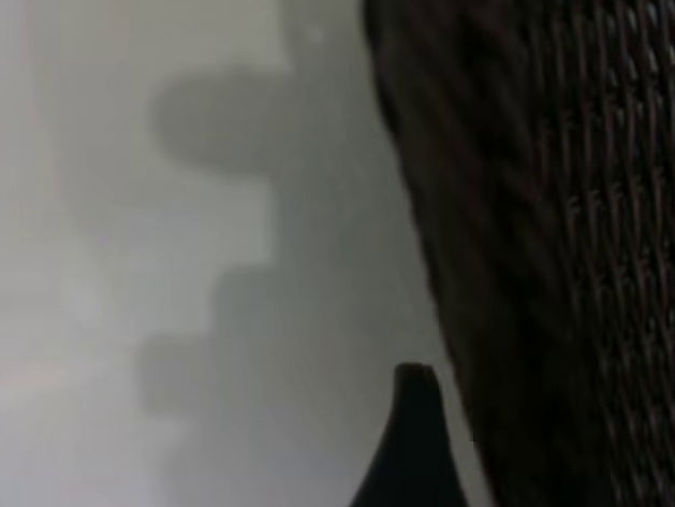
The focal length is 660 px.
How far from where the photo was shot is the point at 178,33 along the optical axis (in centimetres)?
20.3

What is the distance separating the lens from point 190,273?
0.687 ft

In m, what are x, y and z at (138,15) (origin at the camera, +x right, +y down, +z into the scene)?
(-0.060, -0.072, 0.202)

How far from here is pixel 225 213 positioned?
0.683 ft

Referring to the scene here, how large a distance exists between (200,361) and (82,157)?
0.073m

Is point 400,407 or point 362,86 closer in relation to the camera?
point 400,407

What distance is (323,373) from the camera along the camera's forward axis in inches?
8.44

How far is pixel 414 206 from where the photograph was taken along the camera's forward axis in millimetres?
207

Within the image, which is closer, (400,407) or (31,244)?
(400,407)

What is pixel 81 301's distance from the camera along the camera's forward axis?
0.208m

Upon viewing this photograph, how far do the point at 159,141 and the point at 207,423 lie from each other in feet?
0.300

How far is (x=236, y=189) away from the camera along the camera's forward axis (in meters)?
0.208

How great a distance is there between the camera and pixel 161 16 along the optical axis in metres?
0.202

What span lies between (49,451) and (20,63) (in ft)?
0.396

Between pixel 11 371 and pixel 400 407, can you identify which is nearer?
pixel 400 407

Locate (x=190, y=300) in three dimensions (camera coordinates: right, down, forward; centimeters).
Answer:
(-4.7, 1.5, 21.0)

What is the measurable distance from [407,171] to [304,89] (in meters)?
0.041

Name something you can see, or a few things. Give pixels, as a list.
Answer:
- dark woven wall [551,252]
